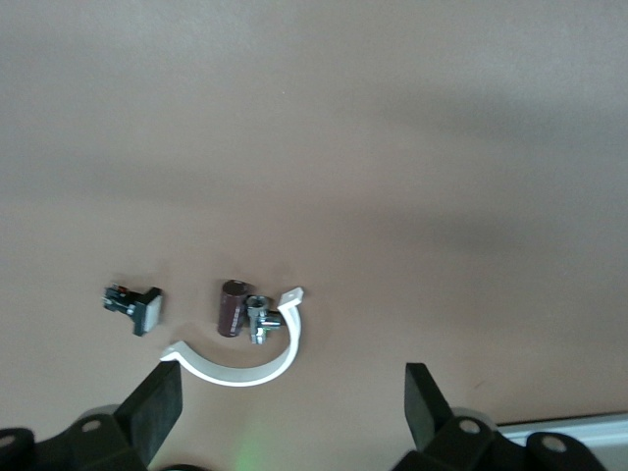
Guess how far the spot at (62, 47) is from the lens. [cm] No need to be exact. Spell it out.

Thirty-four centimetres.

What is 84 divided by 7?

12

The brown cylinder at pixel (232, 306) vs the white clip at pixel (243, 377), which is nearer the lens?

The brown cylinder.

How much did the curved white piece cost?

Can't tell from the photo.

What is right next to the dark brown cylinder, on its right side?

A shiny metal fitting.

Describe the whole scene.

A few small parts lie on a plain, pale brownish surface, including a curved white piece, a dark brown cylinder, a shiny metal fitting and a small black part. Black gripper fingers reach in from the bottom of the view, and a pale strip shows at the lower right.

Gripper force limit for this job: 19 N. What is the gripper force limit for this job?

The gripper force limit is 19 N.

